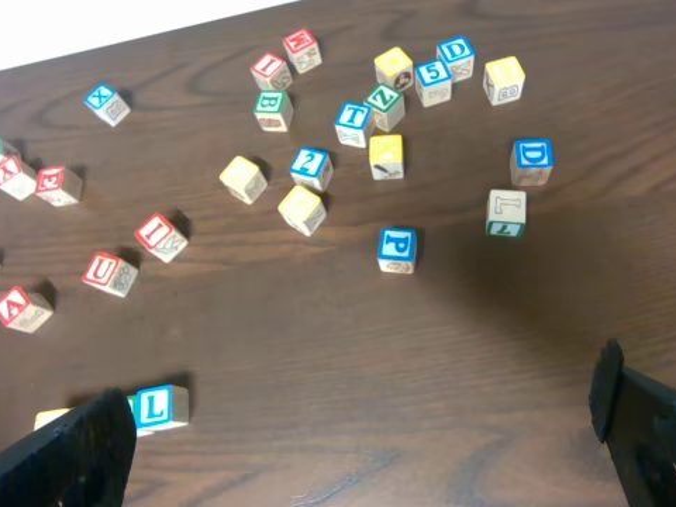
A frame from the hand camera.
Operator: Scanning the photo from the right edge inward, does the yellow cube @ [503, 79] show up later than the yellow block @ [383, 142]?
Robot: No.
Operator: Suppose the yellow cube @ [503, 79] gets flicked horizontally so it leaves the picture as soon as possible. Does it go left or right?
Robot: Right.
Operator: If a plate must go to the left of both the yellow block @ [383, 142] and the green-edged cube @ [275, 110] in the image, which one must it go beside, the green-edged cube @ [275, 110] or the yellow block @ [383, 142]?
Robot: The green-edged cube.
